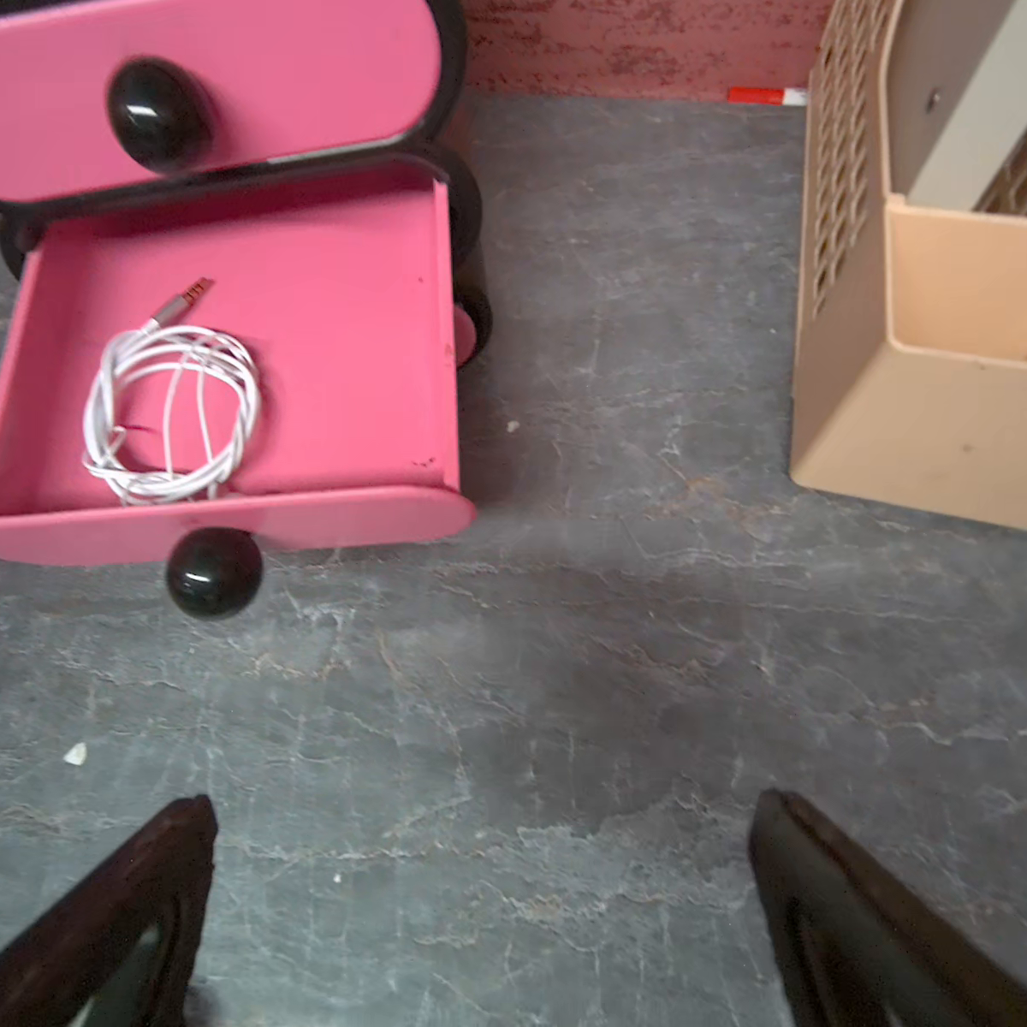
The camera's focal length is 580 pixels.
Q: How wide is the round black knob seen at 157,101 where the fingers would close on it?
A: Around 2.9 cm
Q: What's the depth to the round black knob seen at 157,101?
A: Around 17.2 cm
